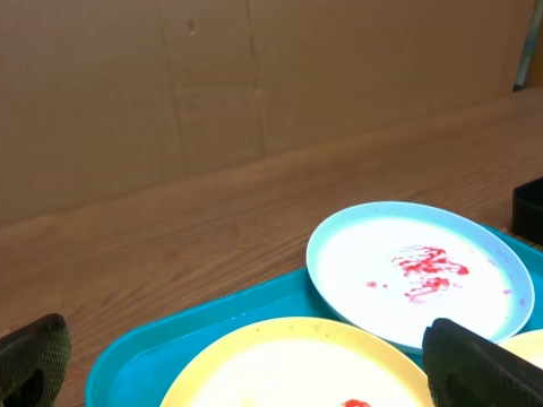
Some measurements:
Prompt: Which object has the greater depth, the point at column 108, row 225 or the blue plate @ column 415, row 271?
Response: point at column 108, row 225

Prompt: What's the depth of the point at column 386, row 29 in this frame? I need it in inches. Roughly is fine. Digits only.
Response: 28

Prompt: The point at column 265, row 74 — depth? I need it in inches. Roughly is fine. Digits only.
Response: 25

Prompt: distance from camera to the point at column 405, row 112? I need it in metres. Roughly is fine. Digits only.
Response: 0.80

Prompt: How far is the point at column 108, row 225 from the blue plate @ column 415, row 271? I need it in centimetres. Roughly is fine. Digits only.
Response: 40

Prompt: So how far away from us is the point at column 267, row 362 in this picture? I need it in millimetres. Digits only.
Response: 285

